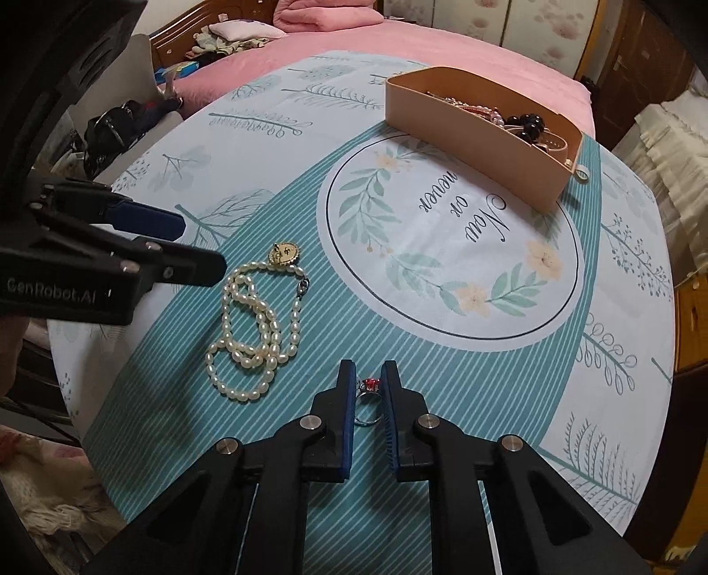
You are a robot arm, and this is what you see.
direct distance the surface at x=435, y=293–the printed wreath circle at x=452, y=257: 3 centimetres.
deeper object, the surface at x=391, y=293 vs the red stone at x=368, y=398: The surface at x=391, y=293.
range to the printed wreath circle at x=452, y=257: 16 centimetres.
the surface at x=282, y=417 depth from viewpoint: 12 centimetres.
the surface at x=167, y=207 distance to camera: 19 centimetres.
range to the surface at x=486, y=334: 14 centimetres.
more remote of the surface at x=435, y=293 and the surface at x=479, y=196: The surface at x=479, y=196.
